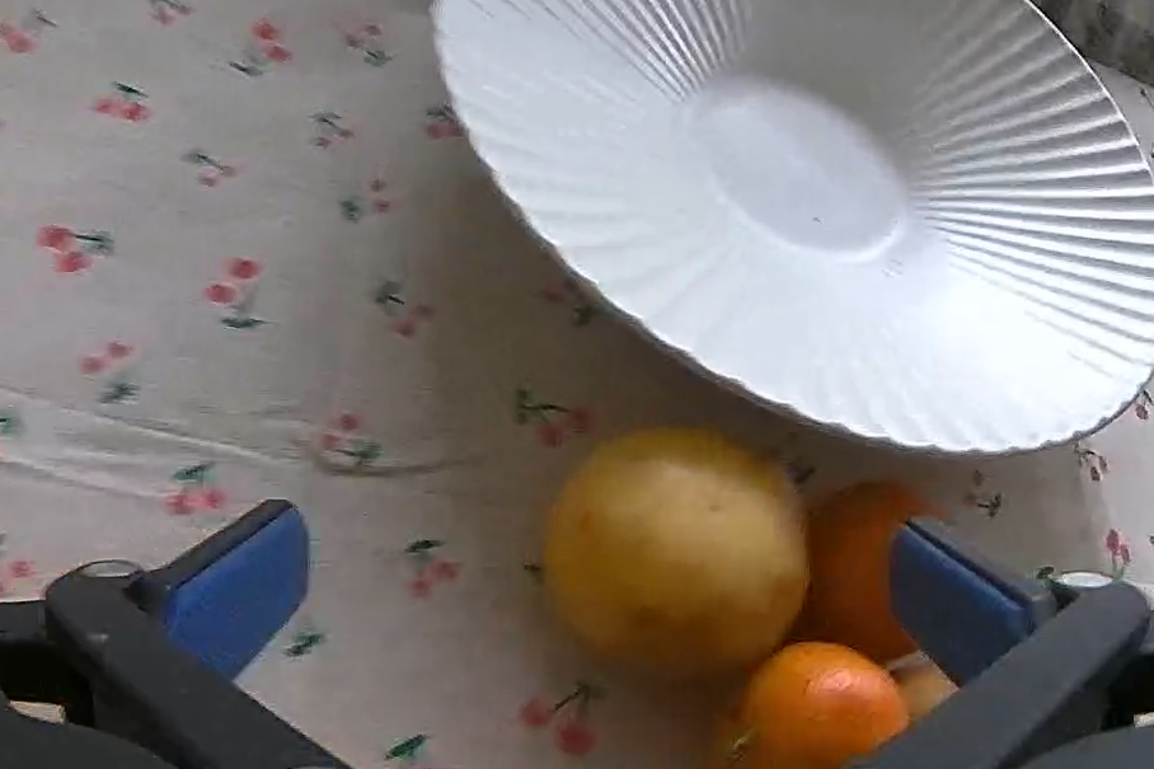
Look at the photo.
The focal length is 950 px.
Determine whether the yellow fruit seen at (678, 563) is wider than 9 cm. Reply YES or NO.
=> NO.
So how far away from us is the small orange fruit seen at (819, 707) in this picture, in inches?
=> 5.9 in.
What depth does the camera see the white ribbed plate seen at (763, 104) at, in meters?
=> 0.272 m.
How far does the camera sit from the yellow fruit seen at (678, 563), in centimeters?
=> 15.6 cm.
